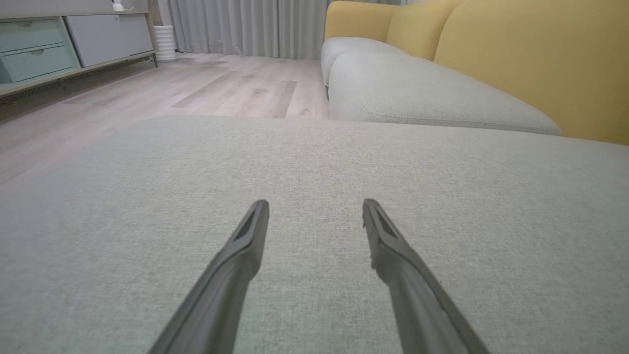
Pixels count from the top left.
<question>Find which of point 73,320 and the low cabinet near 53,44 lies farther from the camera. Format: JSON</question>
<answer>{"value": "low cabinet near 53,44"}</answer>
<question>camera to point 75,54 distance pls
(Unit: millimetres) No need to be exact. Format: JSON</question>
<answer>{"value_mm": 1488}</answer>
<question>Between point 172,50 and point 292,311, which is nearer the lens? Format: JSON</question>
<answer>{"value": "point 292,311"}</answer>
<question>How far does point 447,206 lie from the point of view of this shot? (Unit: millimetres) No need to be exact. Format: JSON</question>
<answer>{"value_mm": 213}</answer>
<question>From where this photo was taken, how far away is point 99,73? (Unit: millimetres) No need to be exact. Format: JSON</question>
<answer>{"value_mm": 2023}</answer>
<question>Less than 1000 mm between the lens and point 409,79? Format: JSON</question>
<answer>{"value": true}</answer>
